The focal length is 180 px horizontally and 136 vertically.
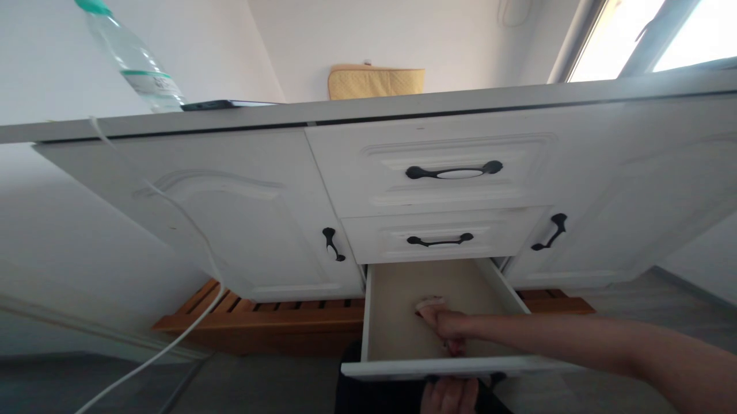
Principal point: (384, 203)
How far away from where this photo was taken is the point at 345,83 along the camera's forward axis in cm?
170.5

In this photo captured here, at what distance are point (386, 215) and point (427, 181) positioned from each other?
4.57 inches

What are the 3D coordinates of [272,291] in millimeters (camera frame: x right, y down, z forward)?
(-356, 372, 571)

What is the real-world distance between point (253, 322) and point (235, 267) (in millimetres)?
342

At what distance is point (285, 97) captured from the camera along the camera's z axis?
1921 millimetres

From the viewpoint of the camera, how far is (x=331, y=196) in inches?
12.10

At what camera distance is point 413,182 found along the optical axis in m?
0.274

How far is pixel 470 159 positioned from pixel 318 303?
766 millimetres

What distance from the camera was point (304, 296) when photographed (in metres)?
0.600

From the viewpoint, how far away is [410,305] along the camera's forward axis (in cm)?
47.0

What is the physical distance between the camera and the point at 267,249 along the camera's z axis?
16.61 inches

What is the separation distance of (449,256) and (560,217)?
255 millimetres

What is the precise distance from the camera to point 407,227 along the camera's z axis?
364mm

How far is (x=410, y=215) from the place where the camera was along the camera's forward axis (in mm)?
334

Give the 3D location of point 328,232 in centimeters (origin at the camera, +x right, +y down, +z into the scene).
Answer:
(-11.3, 7.8, 36.8)

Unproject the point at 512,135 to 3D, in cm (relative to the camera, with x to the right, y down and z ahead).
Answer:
(16.9, -12.0, 23.4)

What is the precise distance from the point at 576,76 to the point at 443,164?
7.404ft

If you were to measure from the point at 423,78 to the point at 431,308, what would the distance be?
2.415 meters
